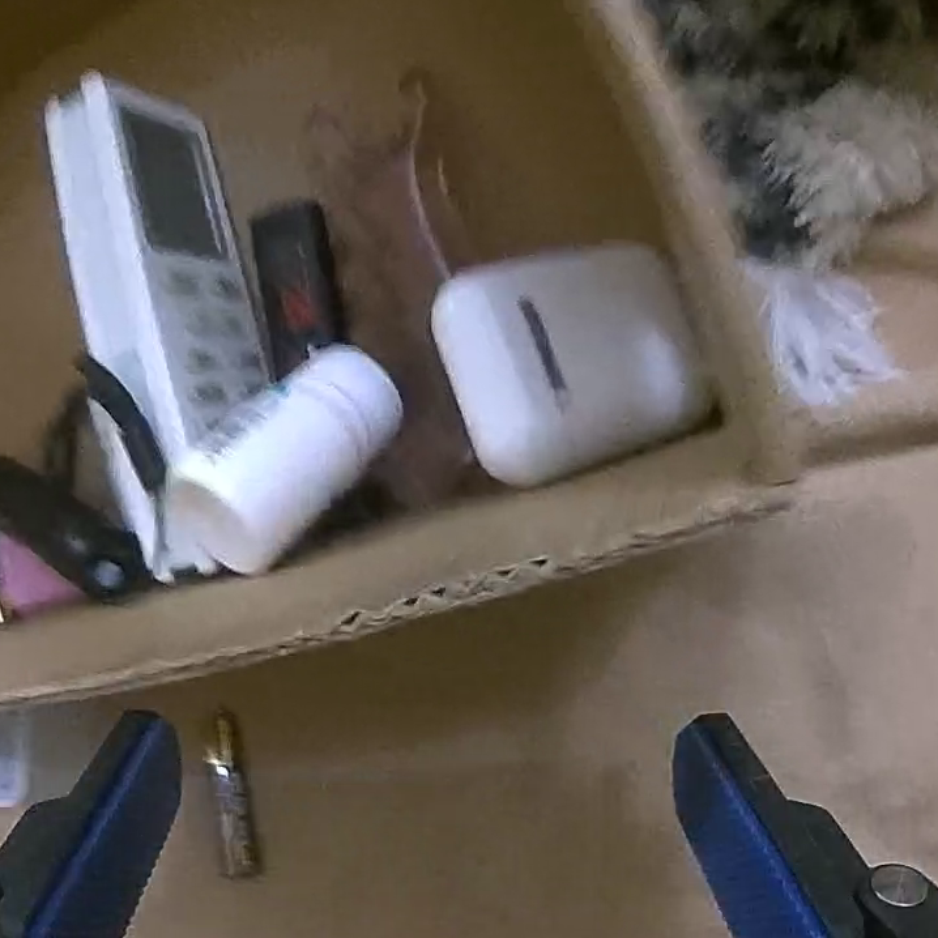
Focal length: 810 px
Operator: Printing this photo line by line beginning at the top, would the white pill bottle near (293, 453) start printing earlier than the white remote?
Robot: no
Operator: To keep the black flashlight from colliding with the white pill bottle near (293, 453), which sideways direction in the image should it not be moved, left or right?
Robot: right
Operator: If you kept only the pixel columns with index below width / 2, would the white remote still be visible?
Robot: yes
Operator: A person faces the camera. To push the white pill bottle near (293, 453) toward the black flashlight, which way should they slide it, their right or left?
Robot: right
